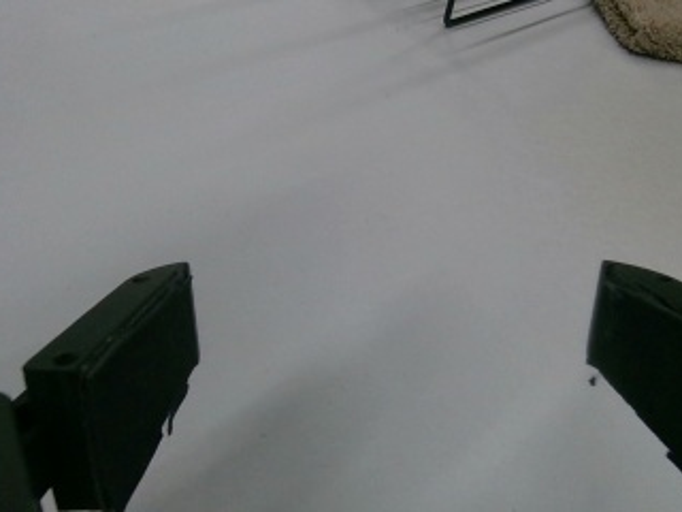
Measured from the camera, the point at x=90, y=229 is 17.3 cm away.
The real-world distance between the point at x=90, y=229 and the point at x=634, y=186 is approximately 24.0 cm.
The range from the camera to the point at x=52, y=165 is 19.1 cm.
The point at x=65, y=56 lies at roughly 24.0 cm from the camera.
